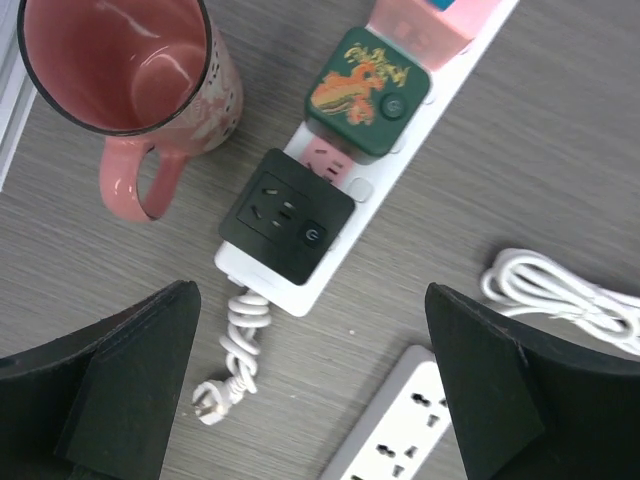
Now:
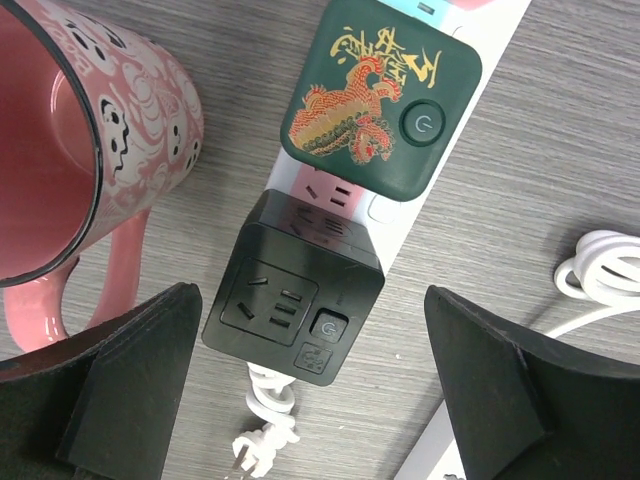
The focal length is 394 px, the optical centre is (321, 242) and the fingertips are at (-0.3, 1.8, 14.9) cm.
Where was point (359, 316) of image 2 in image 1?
[334, 230]
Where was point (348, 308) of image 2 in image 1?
[328, 222]
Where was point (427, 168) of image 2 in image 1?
[392, 136]
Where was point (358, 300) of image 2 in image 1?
[335, 217]
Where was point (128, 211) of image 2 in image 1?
[197, 124]
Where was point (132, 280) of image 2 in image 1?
[169, 195]
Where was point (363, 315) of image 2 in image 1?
[337, 231]
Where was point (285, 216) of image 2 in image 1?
[294, 162]
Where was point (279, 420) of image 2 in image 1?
[245, 360]
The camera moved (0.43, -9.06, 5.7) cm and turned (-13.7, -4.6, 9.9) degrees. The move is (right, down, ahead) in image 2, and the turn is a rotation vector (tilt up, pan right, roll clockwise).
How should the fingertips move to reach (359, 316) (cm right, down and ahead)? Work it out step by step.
Match in image 1: (334, 230)
Lens distortion: small
With the camera's turn undone = (334, 230) rotated by (13.7, 4.6, -9.9) degrees = (356, 128)
Parallax in y = 128 - 316 = -188 px
Pixels from centre = 128 - 242 = -114 px
Depth = (focal length * move down - pixels from centre * move ahead) / parallax = (394 * (-9.06) - (-114) * 5.7) / (-188) = (-3569.64 - (-649.8)) / (-188) = -2919.84 / (-188) = 15.5 cm
Right of the camera = (x - centre x) * depth / focal length = (359 - 321) * 15.5 / 394 = 1.5 cm
Down from the camera = (y - centre y) * depth / focal length = (316 - 242) * 15.5 / 394 = 2.9 cm
Offset = (right, down, depth) - fingertips = (1.5, 2.9, 15.5) - (-0.3, 1.8, 14.9) = (1.8, 1.1, 0.6) cm
Between the fingers? maybe
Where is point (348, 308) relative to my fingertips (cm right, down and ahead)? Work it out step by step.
Match in image 1: (328, 222)
Lens distortion: small
With the camera's turn undone = (328, 222) rotated by (13.7, 4.6, -9.9) degrees = (349, 121)
Parallax in y = 121 - 308 = -187 px
Pixels from centre = 121 - 242 = -121 px
Depth = (focal length * move down - pixels from centre * move ahead) / parallax = (394 * (-9.06) - (-121) * 5.7) / (-187) = (-3569.64 - (-689.7)) / (-187) = -2879.94 / (-187) = 15.4 cm
Right of the camera = (x - centre x) * depth / focal length = (348 - 321) * 15.4 / 394 = 1.1 cm
Down from the camera = (y - centre y) * depth / focal length = (308 - 242) * 15.4 / 394 = 2.6 cm
Offset = (right, down, depth) - fingertips = (1.1, 2.6, 15.4) - (-0.3, 1.8, 14.9) = (1.4, 0.8, 0.5) cm
Between the fingers? yes
